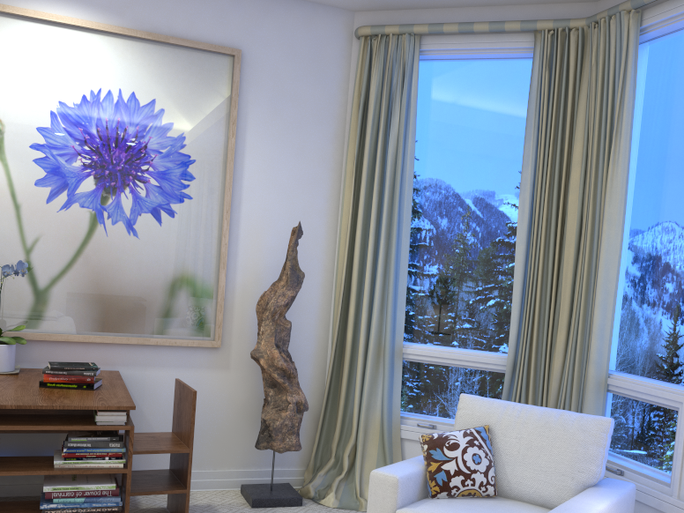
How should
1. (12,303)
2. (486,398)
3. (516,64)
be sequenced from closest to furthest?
1. (486,398)
2. (12,303)
3. (516,64)

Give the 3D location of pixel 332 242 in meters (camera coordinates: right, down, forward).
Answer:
(-0.05, -0.07, 4.13)

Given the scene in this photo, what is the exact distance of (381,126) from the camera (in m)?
3.98

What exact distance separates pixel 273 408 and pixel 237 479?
0.49 metres

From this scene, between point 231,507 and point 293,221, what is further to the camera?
point 293,221

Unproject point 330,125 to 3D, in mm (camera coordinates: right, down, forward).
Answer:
(-54, -672, 4125)

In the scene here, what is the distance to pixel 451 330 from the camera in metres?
3.94

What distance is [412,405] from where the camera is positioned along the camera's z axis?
3942 millimetres

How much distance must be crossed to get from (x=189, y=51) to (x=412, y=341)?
179 centimetres

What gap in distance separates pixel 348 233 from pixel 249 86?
2.84 feet

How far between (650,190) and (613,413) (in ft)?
3.18

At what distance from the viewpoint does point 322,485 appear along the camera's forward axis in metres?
3.90

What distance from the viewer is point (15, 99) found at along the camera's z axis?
3624mm

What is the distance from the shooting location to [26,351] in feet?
12.0

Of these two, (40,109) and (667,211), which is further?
(40,109)

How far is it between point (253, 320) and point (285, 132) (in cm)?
96

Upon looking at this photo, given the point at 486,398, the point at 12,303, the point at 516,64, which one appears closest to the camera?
the point at 486,398

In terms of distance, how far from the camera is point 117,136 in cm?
377

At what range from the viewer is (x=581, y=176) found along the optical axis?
3546mm

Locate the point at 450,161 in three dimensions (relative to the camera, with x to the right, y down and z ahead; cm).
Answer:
(55, -48, 399)

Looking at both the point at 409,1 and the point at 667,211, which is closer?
the point at 667,211

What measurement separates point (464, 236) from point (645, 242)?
3.08ft

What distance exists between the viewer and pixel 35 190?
3.65 m
